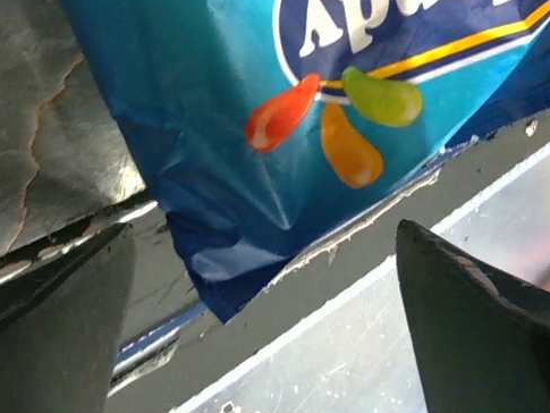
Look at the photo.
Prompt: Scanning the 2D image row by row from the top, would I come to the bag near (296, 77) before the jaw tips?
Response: Yes.

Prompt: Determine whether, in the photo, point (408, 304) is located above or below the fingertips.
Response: In the photo, point (408, 304) is below the fingertips.

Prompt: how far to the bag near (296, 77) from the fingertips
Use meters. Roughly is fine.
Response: That's about 0.06 meters.

